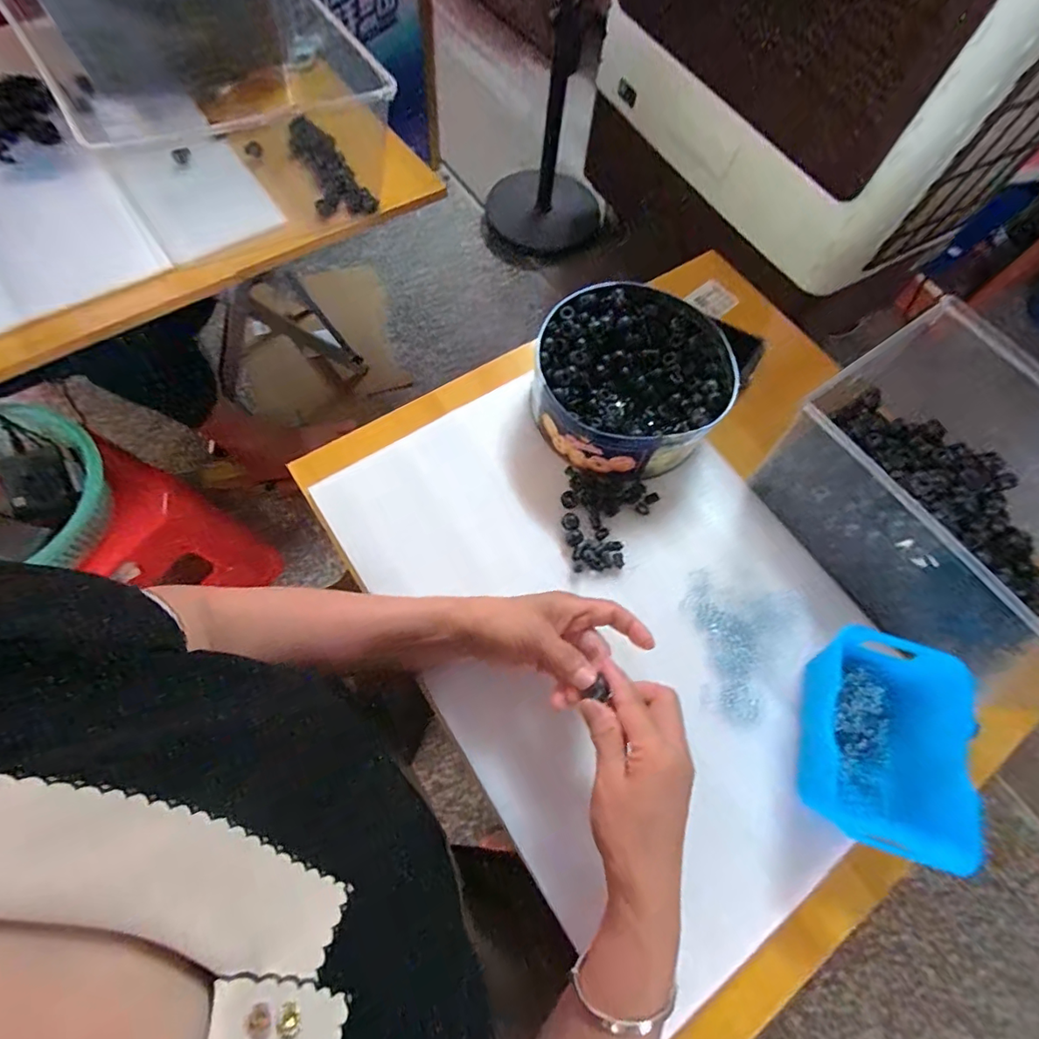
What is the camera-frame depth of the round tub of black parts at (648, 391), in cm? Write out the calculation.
Edges: (533, 379), (741, 379)
Actual size parallel to the image plane ≈ 20.8 cm
Size in the image = 741 - 533 = 208 px
Focal length ≈ 510 px
Depth = focal length * actual size / size in the image = 510 * 20.8 / 208 = 51.0 cm
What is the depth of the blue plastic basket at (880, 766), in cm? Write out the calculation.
Edges: (889, 634), (889, 854)
Actual size parallel to the image plane ≈ 17.7 cm
Size in the image = 854 - 634 = 220 px
Depth = focal length * actual size / size in the image = 510 * 17.7 / 220 = 41.0 cm
